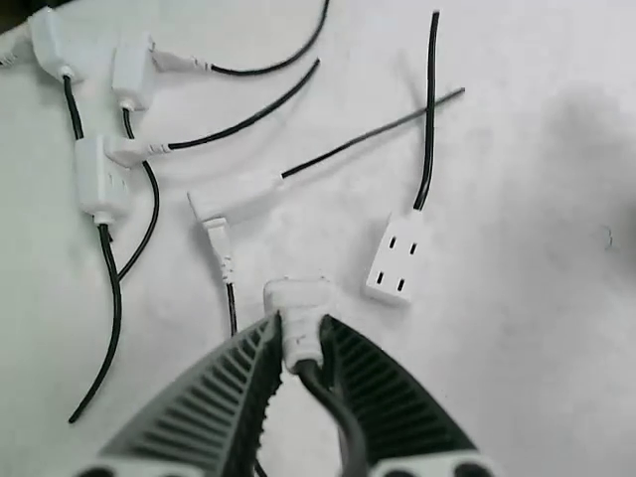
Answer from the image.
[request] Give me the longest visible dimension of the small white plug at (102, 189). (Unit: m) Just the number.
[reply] 0.054
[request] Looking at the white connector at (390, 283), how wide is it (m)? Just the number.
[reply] 0.023
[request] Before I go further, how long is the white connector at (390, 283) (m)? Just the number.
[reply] 0.052
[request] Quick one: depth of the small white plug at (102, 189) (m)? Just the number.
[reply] 0.276
